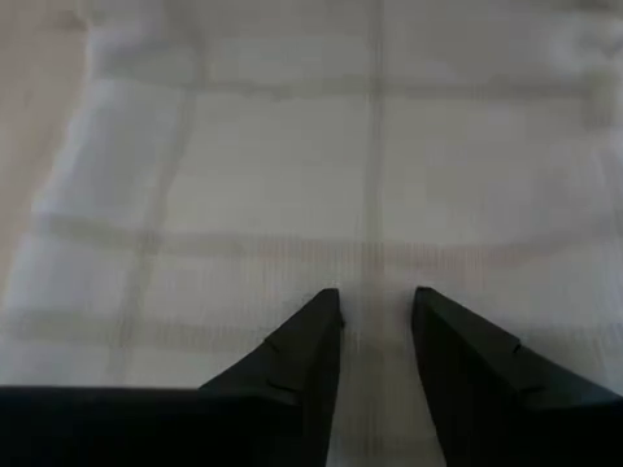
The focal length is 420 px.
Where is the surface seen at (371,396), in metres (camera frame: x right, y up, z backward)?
(0.016, -0.043, -0.110)

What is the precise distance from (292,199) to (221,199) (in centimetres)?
2.5

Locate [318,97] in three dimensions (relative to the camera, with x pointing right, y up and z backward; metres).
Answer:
(0.003, 0.053, -0.166)

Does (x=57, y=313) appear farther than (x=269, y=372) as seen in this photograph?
Yes

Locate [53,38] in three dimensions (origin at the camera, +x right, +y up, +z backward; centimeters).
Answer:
(-12.3, 9.3, -20.3)

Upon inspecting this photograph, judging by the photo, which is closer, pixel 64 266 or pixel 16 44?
pixel 64 266

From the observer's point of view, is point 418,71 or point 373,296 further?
point 418,71

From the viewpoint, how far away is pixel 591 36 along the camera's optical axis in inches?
6.51

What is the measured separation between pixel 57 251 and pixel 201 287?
5.2cm

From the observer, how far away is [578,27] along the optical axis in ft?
0.55

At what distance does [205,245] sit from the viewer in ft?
0.47

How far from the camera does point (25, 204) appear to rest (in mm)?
160

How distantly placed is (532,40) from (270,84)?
10.8 centimetres

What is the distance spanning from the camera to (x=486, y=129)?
15.6cm

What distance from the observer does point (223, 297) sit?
0.13m

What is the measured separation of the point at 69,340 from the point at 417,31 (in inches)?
6.79

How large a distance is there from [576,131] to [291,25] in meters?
0.12

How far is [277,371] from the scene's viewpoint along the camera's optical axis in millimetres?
64

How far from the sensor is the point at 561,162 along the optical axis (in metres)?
0.15

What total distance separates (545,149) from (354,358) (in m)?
0.10

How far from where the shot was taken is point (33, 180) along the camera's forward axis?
16.5cm

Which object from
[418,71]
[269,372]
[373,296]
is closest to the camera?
[269,372]

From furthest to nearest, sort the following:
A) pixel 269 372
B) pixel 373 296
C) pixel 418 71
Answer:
pixel 418 71
pixel 373 296
pixel 269 372
